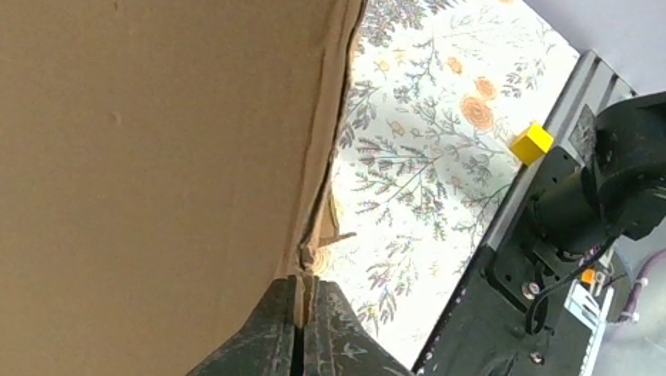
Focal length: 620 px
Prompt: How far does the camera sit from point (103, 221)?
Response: The camera is separated from point (103, 221) by 18.3cm.

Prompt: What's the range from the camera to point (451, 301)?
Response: The distance between the lens and point (451, 301) is 46.5cm.

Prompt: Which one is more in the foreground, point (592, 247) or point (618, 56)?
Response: In the depth comparison of point (592, 247) and point (618, 56), the closer one is point (592, 247).

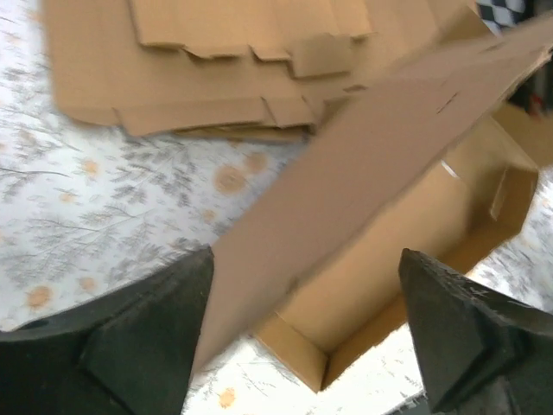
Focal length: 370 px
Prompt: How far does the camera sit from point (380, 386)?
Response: The camera is separated from point (380, 386) by 44.2cm.

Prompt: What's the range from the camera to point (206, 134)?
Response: The distance between the lens and point (206, 134) is 47.7cm.

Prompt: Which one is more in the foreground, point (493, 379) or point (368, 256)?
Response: In the depth comparison of point (493, 379) and point (368, 256), the closer one is point (493, 379).

